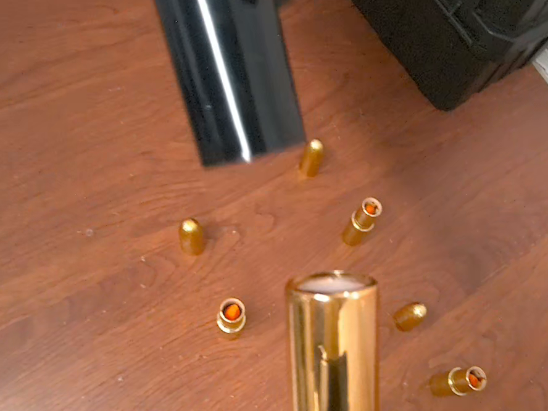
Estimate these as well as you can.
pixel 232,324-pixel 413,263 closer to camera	pixel 232,324
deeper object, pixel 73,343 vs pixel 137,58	pixel 137,58
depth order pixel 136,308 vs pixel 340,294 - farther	pixel 136,308
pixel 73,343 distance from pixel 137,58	0.247 meters
